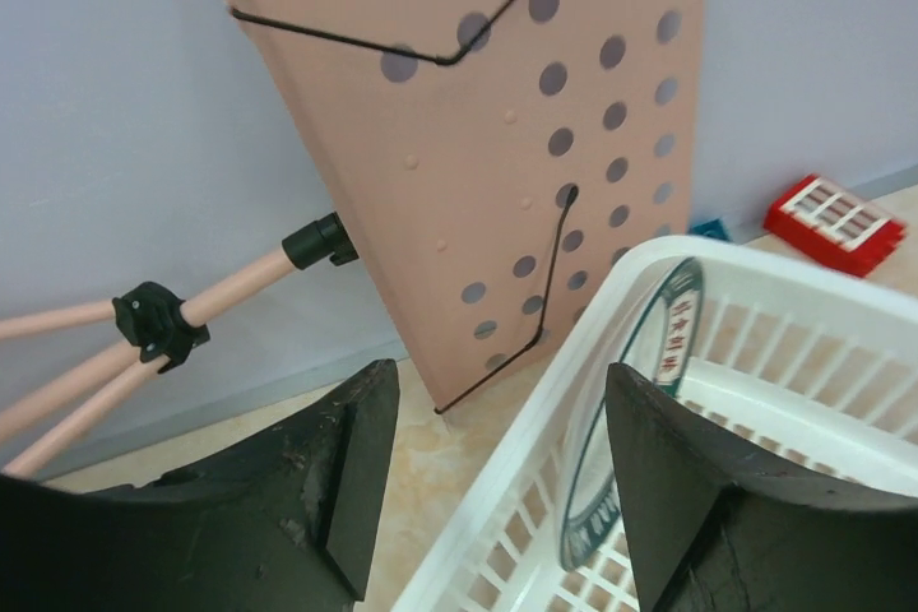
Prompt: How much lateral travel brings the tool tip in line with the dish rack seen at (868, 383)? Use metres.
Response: 0.253 metres to the right

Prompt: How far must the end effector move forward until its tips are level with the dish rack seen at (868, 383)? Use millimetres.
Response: approx. 119 millimetres

